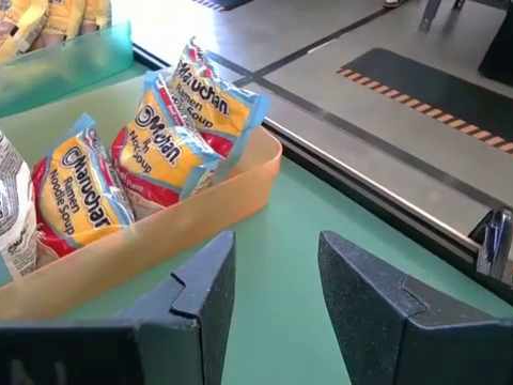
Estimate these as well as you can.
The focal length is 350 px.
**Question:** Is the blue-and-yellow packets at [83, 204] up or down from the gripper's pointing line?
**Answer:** Down.

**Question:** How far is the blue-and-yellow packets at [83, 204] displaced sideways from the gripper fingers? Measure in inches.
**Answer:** 5.6 in left.

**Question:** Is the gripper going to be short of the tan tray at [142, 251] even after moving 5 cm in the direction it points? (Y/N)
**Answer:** Y.

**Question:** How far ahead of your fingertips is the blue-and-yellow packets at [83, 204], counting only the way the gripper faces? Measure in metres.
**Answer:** ~0.154 m.

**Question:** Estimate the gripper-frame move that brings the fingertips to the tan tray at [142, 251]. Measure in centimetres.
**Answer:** 9.3 cm left, 7.7 cm down and 13.5 cm forward.

